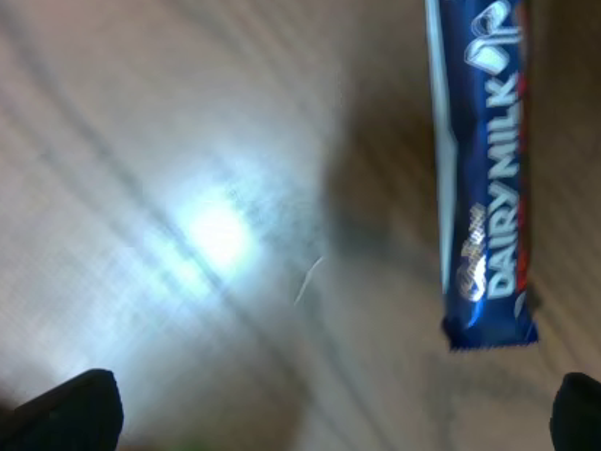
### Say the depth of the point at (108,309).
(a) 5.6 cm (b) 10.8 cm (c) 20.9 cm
c

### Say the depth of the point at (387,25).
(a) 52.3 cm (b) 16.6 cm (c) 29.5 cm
b

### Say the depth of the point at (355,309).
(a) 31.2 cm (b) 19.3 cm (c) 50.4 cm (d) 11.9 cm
b

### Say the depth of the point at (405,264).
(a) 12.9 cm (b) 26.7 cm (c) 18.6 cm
c

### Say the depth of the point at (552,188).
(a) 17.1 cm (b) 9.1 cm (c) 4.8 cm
a

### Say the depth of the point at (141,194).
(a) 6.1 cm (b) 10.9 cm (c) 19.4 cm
c

